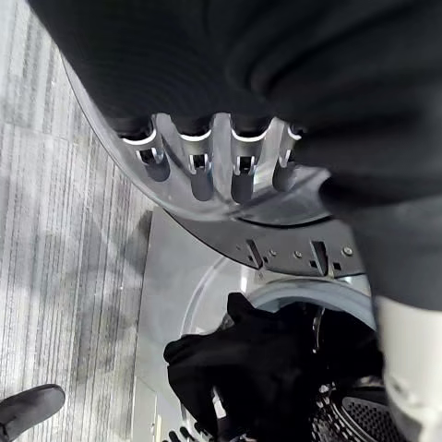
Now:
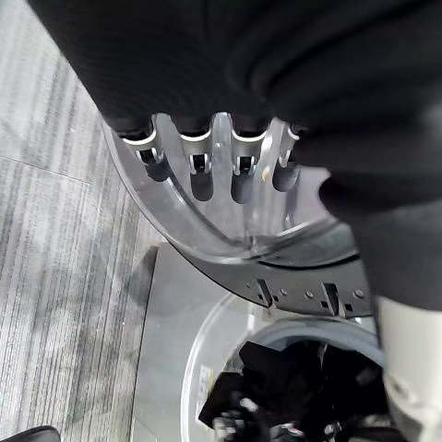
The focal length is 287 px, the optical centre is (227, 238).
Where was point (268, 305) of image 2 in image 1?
[258, 267]
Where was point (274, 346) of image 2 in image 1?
[266, 308]
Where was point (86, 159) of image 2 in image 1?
[71, 117]
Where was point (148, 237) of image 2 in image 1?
[141, 201]
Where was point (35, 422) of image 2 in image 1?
[40, 380]
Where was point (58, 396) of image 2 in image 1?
[61, 356]
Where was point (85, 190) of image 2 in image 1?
[72, 150]
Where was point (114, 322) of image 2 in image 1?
[112, 286]
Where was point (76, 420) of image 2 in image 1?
[79, 379]
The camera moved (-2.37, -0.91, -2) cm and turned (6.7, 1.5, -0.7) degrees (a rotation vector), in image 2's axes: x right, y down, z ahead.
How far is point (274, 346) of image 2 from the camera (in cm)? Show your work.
In image 1: (266, 308)
Lens distortion: small
Corrected for the turn = (266, 308) rotated by (-6.7, -1.5, 0.7) degrees = (259, 345)
Shift in x = 259 - 274 = -15 px
Pixels from centre = 259 - 227 = 32 px
Depth = (focal length * move right - pixels from centre * move ahead) / shift = (287 * (-2.37) - 32 * (-2)) / (-15) = (-680.19 - (-64)) / (-15) = -616.19 / (-15) = 41.1 cm
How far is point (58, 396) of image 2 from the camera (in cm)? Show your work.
In image 1: (61, 356)
Lens distortion: small
Corrected for the turn = (61, 356) rotated by (-6.7, -1.5, 0.7) degrees = (39, 397)
Shift in x = 39 - 58 = -19 px
Pixels from centre = 39 - 227 = -188 px
Depth = (focal length * move right - pixels from centre * move ahead) / shift = (287 * (-2.37) - (-188) * (-2)) / (-19) = (-680.19 - 376) / (-19) = -1056.19 / (-19) = 55.6 cm
